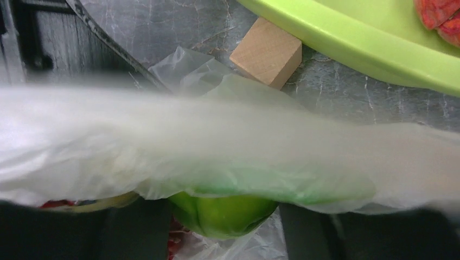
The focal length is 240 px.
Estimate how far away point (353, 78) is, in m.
0.144
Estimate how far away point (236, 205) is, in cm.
9.4
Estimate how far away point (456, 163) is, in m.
0.126
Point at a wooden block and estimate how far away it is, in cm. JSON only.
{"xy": [266, 57], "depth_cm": 13.0}
